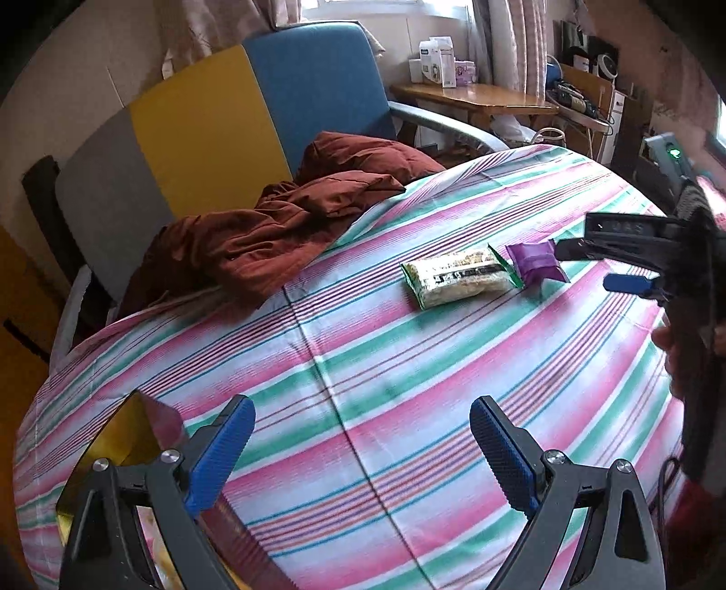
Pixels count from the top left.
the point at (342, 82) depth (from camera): 0.607 meters
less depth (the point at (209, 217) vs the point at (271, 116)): the point at (209, 217)
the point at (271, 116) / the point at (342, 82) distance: 0.238 meters
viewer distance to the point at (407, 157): 0.497 meters
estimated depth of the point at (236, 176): 0.668 meters
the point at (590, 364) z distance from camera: 0.190 meters
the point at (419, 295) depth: 0.247 meters
